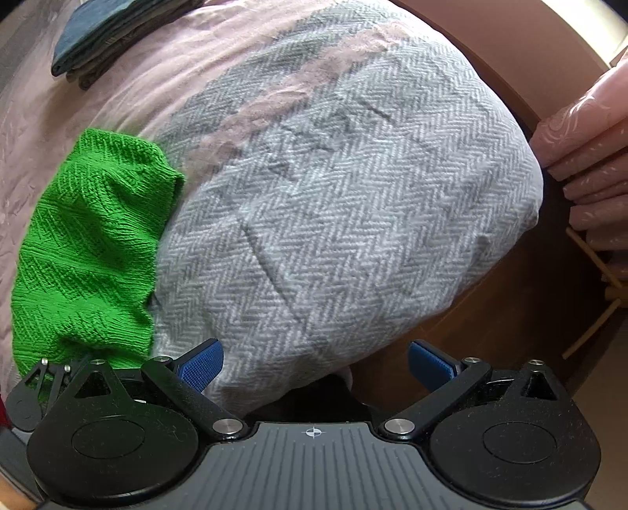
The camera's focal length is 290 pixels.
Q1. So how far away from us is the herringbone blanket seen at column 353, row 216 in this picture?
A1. ~0.240 m

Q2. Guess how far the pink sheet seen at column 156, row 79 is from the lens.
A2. ~0.304 m

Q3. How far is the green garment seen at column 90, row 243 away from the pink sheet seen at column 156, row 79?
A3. ~0.244 m

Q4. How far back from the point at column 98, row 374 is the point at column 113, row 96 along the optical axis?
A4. ~0.260 m

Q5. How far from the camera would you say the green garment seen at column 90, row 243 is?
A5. ~0.288 m

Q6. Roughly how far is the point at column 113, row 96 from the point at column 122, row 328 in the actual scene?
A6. ~0.369 m

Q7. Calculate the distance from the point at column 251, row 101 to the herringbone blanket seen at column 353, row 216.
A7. ~0.171 m

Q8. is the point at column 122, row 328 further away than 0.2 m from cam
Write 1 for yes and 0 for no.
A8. 1

